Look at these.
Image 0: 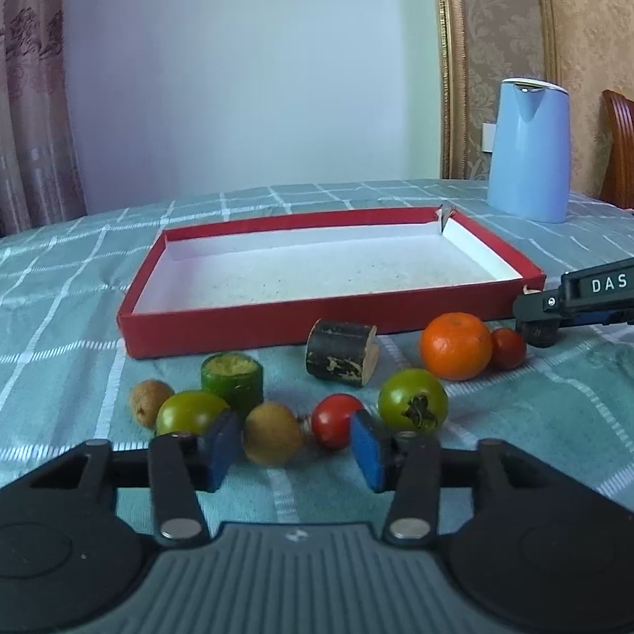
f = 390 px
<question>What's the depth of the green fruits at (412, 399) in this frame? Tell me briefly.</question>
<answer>Depth: 16.6 centimetres.</answer>
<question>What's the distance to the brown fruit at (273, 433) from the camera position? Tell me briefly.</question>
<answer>About 15.9 centimetres from the camera.</answer>
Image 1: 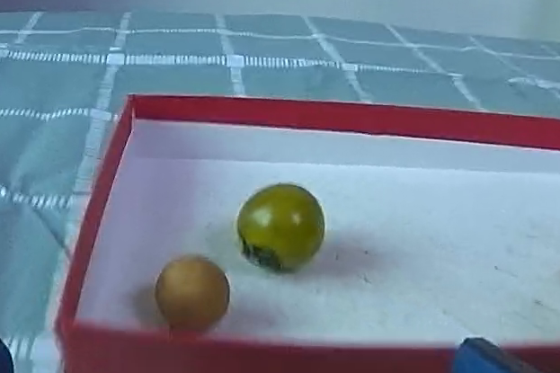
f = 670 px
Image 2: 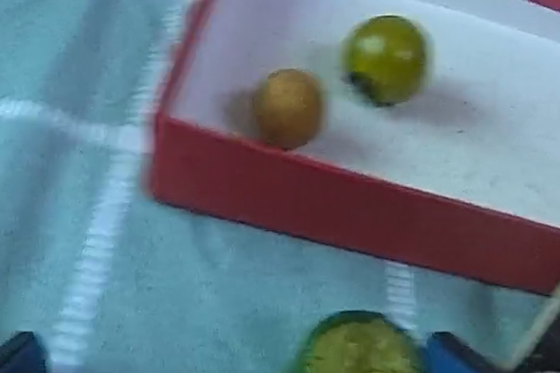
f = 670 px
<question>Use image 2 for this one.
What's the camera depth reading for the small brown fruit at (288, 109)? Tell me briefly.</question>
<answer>About 22.0 centimetres from the camera.</answer>
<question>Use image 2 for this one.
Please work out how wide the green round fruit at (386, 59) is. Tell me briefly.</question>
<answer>Probably around 3.5 centimetres.</answer>
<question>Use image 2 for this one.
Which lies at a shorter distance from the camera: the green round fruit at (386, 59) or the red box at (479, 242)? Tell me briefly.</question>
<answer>The red box, I think.</answer>
